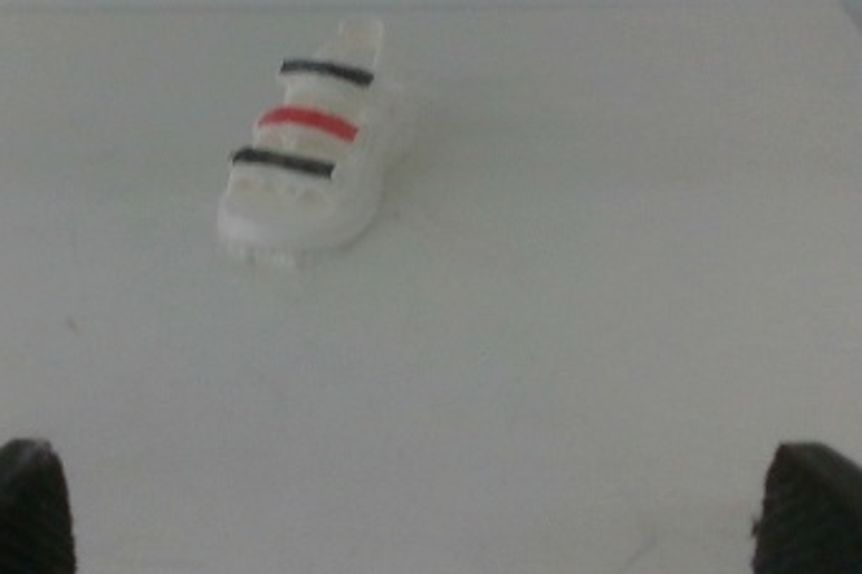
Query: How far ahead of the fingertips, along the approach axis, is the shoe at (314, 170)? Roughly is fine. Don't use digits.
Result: thirty centimetres
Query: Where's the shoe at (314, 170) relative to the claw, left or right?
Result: left
